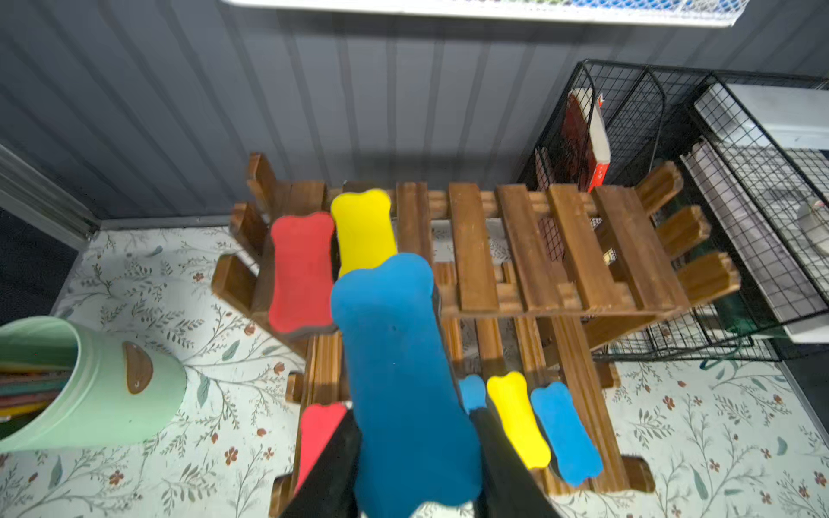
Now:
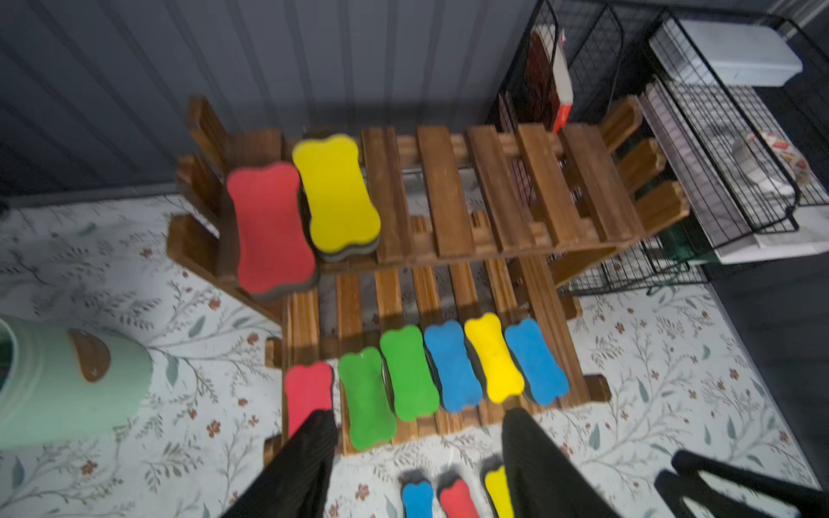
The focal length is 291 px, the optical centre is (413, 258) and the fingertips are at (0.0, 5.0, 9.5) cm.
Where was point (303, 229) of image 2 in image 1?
[332, 275]
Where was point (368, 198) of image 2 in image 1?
[395, 248]
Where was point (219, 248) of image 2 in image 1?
[257, 285]
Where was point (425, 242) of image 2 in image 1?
[449, 294]
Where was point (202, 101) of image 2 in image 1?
[260, 157]
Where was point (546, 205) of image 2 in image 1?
[577, 266]
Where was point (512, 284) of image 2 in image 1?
[542, 342]
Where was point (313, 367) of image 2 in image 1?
[329, 407]
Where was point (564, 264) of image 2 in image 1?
[598, 327]
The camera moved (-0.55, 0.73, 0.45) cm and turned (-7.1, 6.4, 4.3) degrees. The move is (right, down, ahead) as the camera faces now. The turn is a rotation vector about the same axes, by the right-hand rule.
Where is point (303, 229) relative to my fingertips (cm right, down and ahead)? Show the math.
In image 1: (332, 275)
Lens distortion: small, but non-square pixels can throw off triangulation
Estimated depth ≈ 15.5 cm
Right of the camera ≈ -5.9 cm
Down from the camera ≈ -1.4 cm
From the fingertips = (right, down, depth) − fingertips = (-5.9, -1.4, 15.5) − (0.0, 5.0, 9.5) = (-5.9, -6.4, 6.0) cm
Would closing now pinch that exact spot? no
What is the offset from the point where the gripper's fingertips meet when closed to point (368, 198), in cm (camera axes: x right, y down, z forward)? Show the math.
In image 1: (395, 248)
Lens distortion: small, but non-square pixels can throw off triangulation
Estimated depth ≈ 16.7 cm
Right of the camera ≈ -2.6 cm
Down from the camera ≈ -3.2 cm
From the fingertips = (right, down, depth) − fingertips = (-2.6, -3.2, 16.7) − (0.0, 5.0, 9.5) = (-2.6, -8.2, 7.2) cm
Would closing now pinch that exact spot? no
